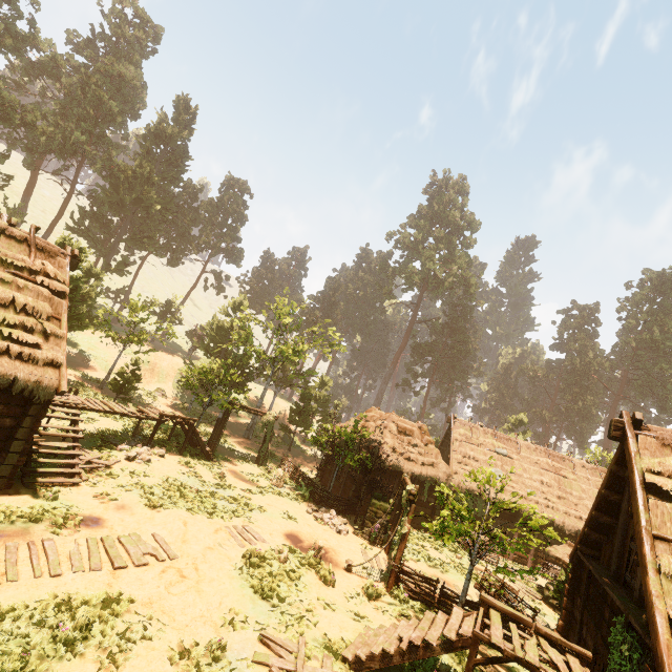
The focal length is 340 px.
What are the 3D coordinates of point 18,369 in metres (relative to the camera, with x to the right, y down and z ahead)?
(-9.28, 0.97, 9.81)

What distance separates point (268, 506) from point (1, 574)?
33.8ft

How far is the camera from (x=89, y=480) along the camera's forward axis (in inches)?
497

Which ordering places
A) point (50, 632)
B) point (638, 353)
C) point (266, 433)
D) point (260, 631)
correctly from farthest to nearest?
point (638, 353), point (266, 433), point (260, 631), point (50, 632)

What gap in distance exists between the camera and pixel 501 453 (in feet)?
83.3

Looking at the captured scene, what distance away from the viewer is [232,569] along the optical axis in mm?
10195

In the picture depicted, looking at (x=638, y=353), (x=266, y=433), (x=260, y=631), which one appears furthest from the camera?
(x=638, y=353)

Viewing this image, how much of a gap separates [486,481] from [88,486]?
14219 mm

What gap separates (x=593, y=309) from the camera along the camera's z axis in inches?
2354

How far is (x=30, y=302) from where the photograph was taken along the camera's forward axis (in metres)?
11.1

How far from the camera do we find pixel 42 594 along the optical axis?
7090 millimetres

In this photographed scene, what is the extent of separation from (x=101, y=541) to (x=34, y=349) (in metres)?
6.08

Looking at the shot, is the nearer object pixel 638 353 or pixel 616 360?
pixel 638 353

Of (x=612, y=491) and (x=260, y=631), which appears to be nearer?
(x=260, y=631)

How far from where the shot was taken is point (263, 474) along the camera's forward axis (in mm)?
21469

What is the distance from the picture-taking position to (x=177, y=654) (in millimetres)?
6746

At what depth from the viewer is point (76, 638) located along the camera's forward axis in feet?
20.4

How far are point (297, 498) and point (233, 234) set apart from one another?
46562 millimetres

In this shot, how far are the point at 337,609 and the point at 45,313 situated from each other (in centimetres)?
1332

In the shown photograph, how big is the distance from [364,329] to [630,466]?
62520mm

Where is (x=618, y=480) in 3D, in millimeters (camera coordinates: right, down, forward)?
(8271, 4220, 9820)

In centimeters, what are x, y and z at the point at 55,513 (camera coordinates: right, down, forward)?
(-826, 523, 988)

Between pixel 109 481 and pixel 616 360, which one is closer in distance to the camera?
pixel 109 481
